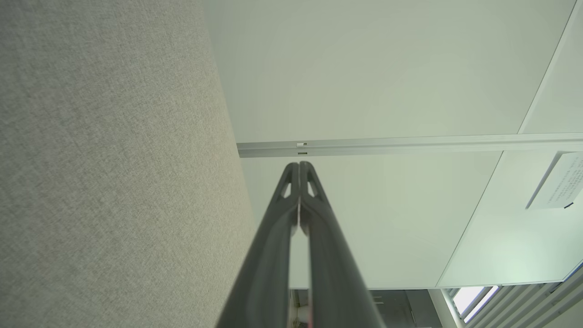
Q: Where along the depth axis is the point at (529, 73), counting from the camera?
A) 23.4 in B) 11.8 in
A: A) 23.4 in
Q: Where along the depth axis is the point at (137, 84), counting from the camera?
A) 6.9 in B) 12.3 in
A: A) 6.9 in
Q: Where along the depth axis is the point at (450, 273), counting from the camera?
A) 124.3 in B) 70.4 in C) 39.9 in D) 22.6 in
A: C) 39.9 in
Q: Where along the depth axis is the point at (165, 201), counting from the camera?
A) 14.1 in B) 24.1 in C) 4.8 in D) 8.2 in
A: D) 8.2 in
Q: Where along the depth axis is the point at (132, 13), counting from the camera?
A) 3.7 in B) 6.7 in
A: B) 6.7 in
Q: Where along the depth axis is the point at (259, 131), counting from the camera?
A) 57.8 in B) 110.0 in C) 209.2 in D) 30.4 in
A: D) 30.4 in
